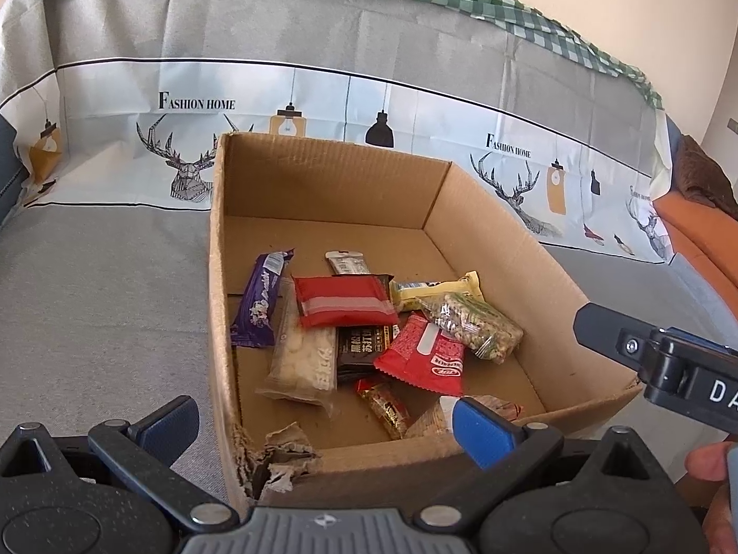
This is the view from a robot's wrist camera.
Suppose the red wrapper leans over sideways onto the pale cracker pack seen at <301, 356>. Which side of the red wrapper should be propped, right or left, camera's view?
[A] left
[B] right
[A] left
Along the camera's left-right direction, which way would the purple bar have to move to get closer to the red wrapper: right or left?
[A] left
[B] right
[B] right
